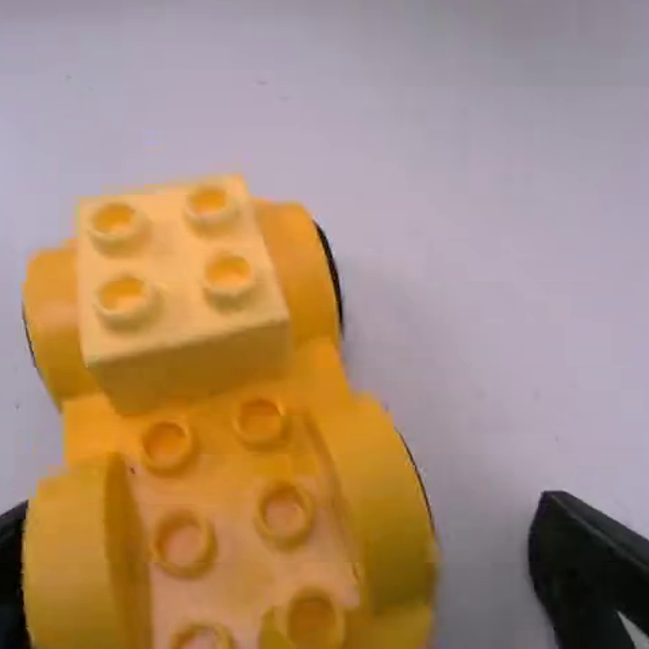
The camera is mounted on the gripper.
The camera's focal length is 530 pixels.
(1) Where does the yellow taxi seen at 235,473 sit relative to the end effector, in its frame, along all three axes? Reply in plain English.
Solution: Looks like 1.1 centimetres left, 1.5 centimetres up and 0.4 centimetres back.
